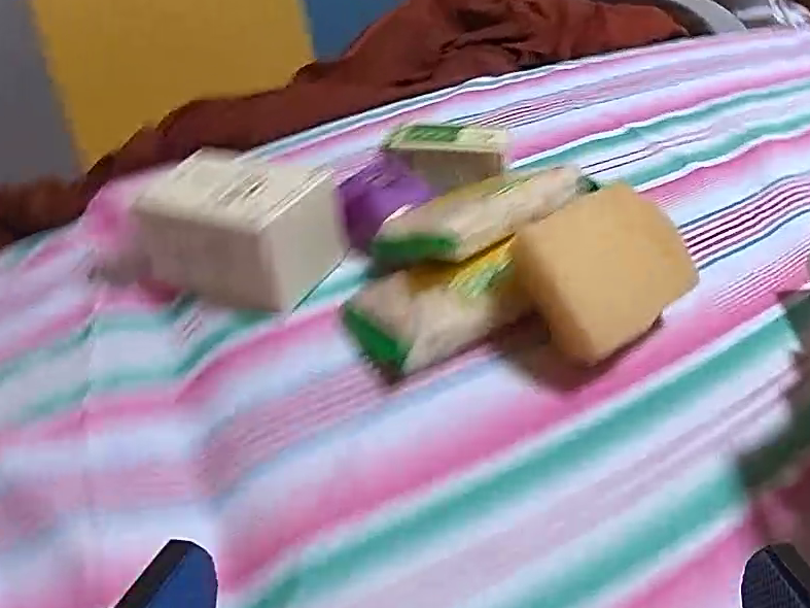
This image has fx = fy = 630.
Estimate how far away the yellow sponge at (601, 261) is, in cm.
23.8
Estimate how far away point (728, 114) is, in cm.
41.2
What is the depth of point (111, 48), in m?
0.706
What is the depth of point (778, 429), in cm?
21.9
